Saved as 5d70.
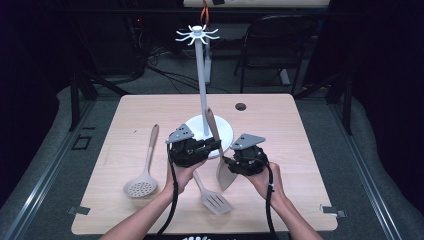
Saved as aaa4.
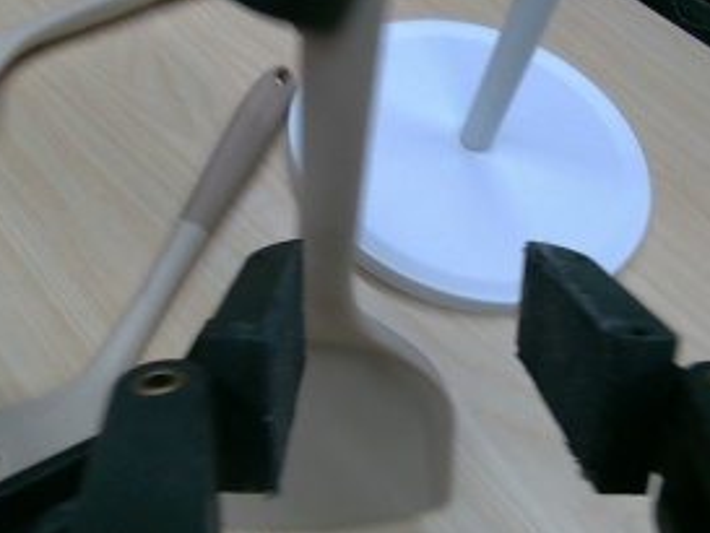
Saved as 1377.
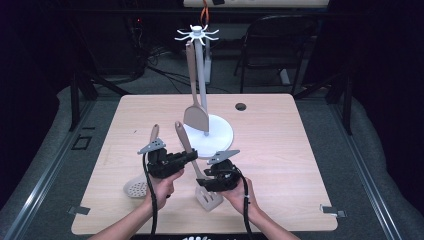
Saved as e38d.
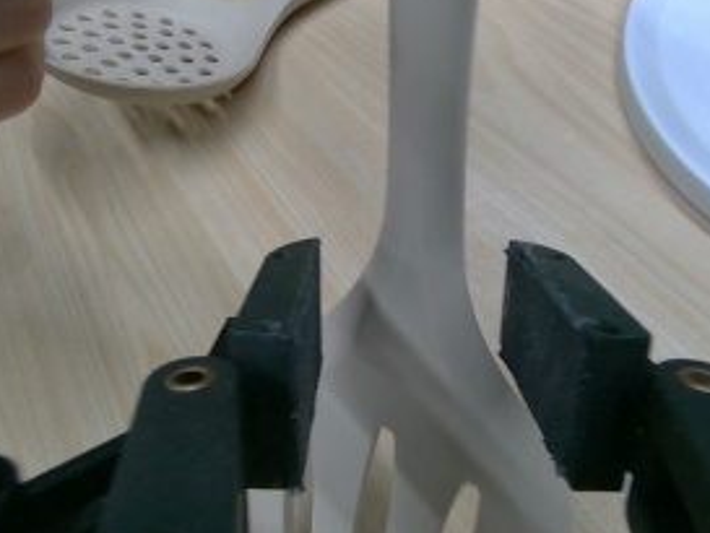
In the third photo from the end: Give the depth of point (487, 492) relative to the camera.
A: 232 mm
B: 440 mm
A
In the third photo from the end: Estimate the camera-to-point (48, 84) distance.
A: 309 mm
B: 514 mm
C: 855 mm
A
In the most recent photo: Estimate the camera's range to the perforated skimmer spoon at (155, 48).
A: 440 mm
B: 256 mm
B
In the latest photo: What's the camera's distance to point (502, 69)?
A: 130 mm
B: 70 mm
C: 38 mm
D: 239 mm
D
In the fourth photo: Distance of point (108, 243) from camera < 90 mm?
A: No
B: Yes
A
